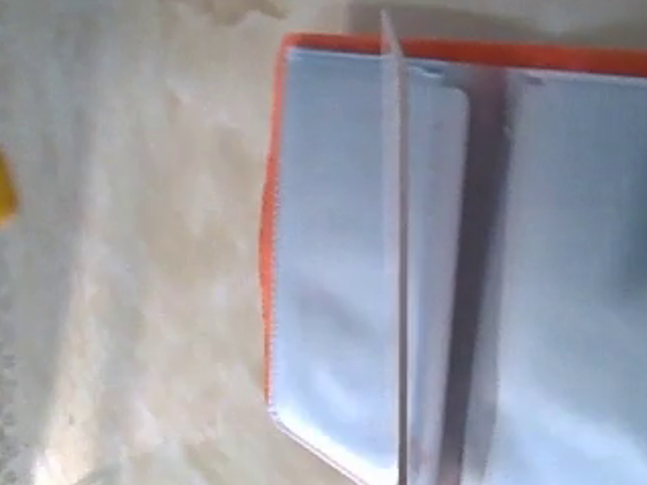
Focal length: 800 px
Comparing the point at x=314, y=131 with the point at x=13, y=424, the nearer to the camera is the point at x=314, y=131.
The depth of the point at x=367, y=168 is 16.9 cm.
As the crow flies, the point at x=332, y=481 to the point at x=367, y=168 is 9.2 cm.
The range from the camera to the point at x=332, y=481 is 21.5 cm.
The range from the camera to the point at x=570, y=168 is 13.0 cm.
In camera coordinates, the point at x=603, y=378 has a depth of 12.8 cm.
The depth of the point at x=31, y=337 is 41.6 cm.
